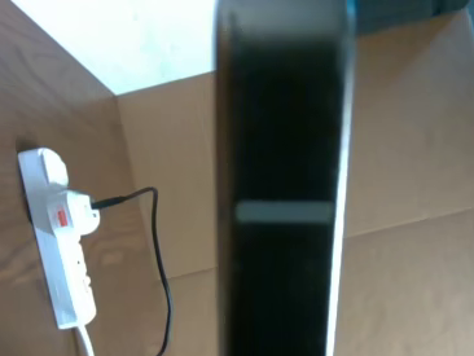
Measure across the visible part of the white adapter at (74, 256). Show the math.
Actual span: about 20.6 cm
Endpoints: (48, 149), (90, 320)
Span in the image = sqrt((90 - 48)^2 + (320 - 149)^2) = 176 px
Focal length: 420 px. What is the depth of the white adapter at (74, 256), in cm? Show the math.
Distance from the camera = focal length * actual span / span in the image = 420 * 20.6 / 176 = 49.2 cm
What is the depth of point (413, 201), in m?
0.892
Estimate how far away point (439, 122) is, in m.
0.882
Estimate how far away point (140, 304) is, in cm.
76.5
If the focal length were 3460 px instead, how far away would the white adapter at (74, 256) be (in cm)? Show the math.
Distance from the camera = focal length * actual span / span in the image = 3460 * 20.6 / 176 = 405.0 cm
